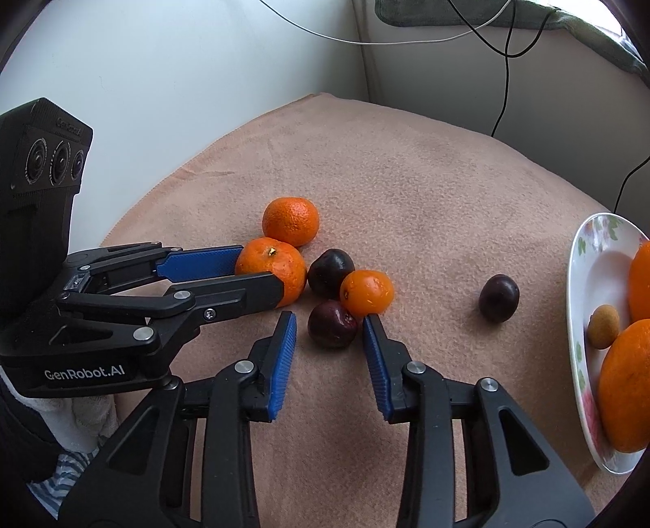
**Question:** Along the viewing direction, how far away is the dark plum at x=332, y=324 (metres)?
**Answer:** I'd estimate 0.112 m.

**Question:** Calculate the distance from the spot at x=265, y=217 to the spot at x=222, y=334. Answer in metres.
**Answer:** Just about 0.078 m.

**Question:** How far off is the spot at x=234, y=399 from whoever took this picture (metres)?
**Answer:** It's roughly 0.062 m from the lens.

